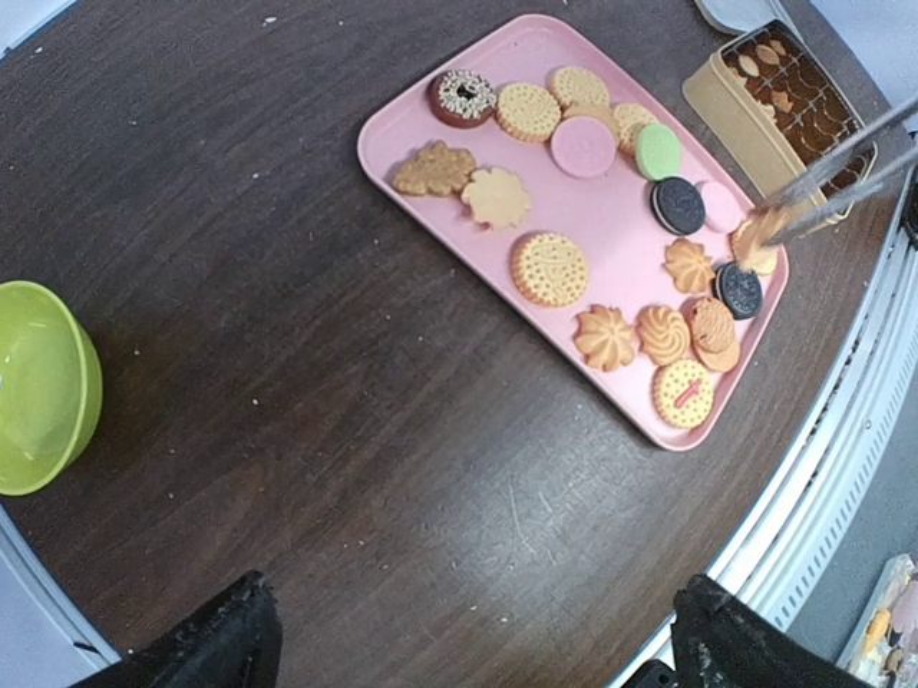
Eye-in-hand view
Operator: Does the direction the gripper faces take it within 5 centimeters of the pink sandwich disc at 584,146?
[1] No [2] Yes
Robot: [1] No
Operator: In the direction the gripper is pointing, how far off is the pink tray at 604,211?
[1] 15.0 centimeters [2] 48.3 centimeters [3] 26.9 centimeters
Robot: [3] 26.9 centimeters
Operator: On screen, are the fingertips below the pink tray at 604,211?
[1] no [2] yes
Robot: [2] yes
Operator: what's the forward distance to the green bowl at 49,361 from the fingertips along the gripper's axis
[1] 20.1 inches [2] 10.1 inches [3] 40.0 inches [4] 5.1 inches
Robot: [4] 5.1 inches
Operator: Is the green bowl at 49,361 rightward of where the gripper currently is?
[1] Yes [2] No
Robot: [2] No
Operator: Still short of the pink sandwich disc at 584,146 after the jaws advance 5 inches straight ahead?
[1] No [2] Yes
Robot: [2] Yes
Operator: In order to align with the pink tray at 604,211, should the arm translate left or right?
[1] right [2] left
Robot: [1] right
